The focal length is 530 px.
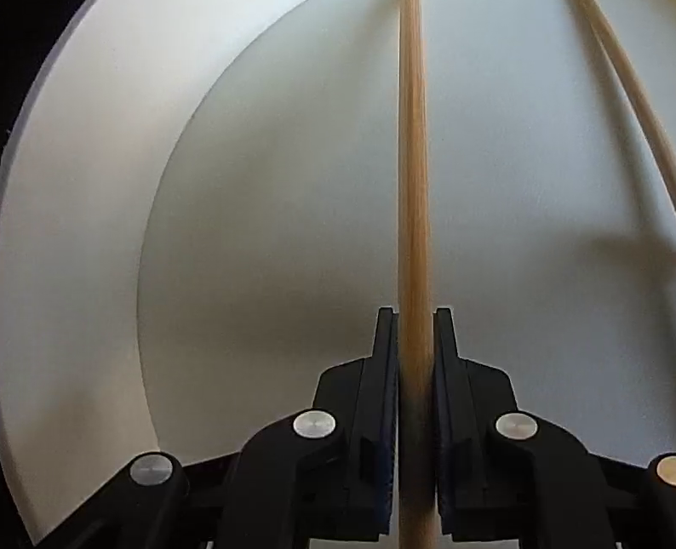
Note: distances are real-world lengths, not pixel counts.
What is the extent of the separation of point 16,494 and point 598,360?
0.474 ft

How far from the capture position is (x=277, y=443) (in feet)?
0.255

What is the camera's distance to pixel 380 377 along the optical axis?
0.313 ft

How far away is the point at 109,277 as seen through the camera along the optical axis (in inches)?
5.22

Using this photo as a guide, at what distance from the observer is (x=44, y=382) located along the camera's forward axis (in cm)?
9.9

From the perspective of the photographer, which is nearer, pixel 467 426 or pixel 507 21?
pixel 467 426

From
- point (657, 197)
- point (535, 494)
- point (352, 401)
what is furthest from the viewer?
point (657, 197)

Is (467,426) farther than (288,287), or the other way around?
(288,287)

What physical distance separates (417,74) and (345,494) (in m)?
0.124

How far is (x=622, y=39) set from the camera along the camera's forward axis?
0.154 metres

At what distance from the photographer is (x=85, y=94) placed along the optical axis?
0.368 ft

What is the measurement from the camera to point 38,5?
211 millimetres

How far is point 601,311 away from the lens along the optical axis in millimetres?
136

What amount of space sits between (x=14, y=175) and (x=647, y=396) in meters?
0.170

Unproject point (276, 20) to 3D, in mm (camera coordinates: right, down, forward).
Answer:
(-23, -86, 163)

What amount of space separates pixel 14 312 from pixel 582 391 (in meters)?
0.141

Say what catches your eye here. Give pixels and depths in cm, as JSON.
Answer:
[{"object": "white plate", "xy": [73, 151], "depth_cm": 11.4}]

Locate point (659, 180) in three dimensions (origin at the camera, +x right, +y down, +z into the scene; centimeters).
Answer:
(10.2, -2.7, 14.1)
